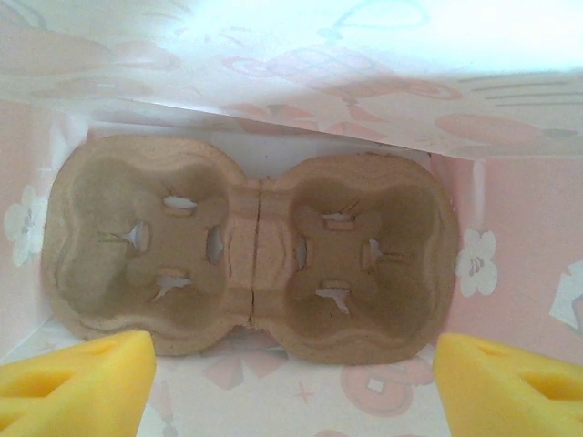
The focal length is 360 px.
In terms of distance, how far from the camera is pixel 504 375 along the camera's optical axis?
68 millimetres

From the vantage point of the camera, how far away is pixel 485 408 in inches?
2.78

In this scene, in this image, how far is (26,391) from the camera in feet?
0.230

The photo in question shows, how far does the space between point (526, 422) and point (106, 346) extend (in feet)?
0.277

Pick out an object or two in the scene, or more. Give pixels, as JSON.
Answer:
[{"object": "two-well carrier", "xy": [246, 246]}]

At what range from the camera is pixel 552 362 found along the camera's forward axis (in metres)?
0.073

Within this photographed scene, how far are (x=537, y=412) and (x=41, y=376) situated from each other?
9.1 centimetres

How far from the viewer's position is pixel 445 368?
0.087 m

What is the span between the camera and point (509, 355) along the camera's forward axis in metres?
0.076

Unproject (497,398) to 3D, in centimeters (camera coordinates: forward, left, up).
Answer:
(6.7, -4.0, -3.4)

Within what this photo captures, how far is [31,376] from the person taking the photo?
0.231 ft

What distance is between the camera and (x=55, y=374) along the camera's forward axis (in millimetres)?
71

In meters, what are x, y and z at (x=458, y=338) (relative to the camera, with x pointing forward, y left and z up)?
(0.086, -0.041, -0.029)
